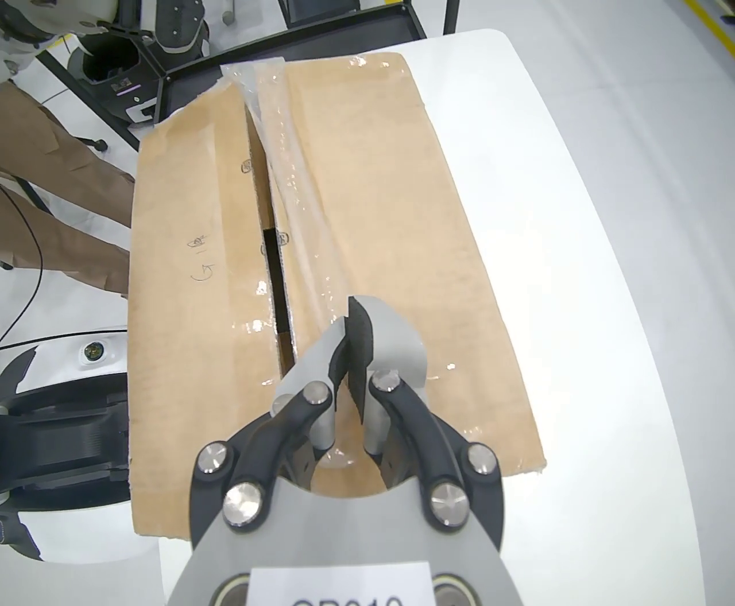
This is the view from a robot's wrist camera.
closest to lens, the surface at (211, 427) or the surface at (429, 171): The surface at (211, 427).
distance between the surface at (335, 253) and the surface at (429, 171): 3.5 inches.
depth of the surface at (421, 72): 16.4 inches.
the surface at (448, 230) camera distance: 6.9 inches.
the surface at (481, 468) distance to camera: 2.6 inches.
point-to-point distance the surface at (481, 468)–the surface at (211, 427): 5.6 inches.
farther object (the surface at (335, 253) | the surface at (598, 65)): The surface at (598, 65).
